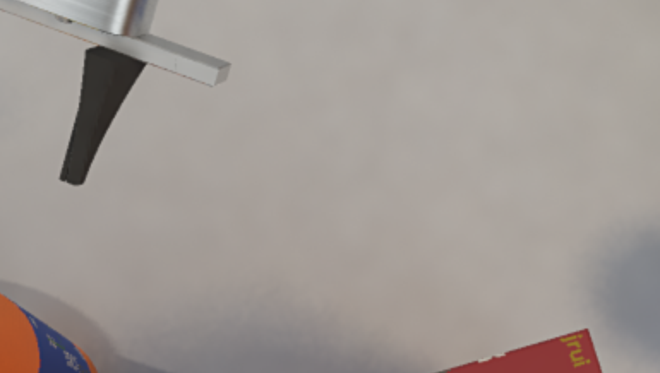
how far between pixel (151, 202) and pixel (647, 224)
(Unit: centimeters)
=> ~21.2 cm
Where along the depth axis is pixel (647, 224), counting from the camera (centimeters)?
=> ~63.6 cm
What's the z-distance of pixel (194, 93) from the camera (centimeters)?
=> ~67.3 cm
